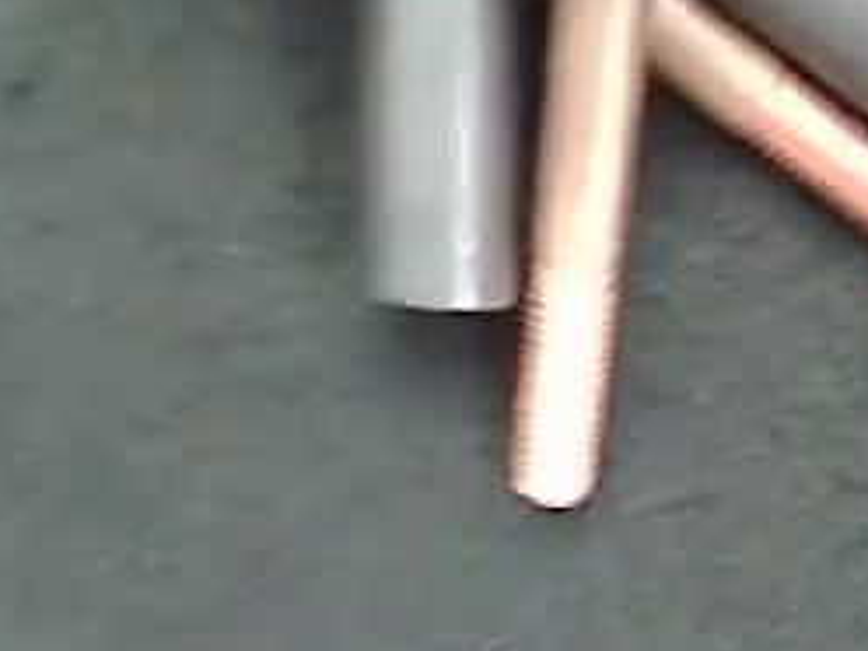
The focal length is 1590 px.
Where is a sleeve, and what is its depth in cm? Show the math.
Position in the image: (442, 131)
Edge pixels: (358, 138), (523, 138)
Apparent size = 523 - 358 = 165 px
Real size ≈ 1.8 cm
Depth = focal length * real size / apparent size = 1590 * 1.8 / 165 = 17.3 cm
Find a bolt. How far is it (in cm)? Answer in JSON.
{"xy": [586, 159], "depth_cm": 16.8}
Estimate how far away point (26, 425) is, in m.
0.187
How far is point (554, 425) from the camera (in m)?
0.181
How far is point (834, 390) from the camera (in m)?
0.185
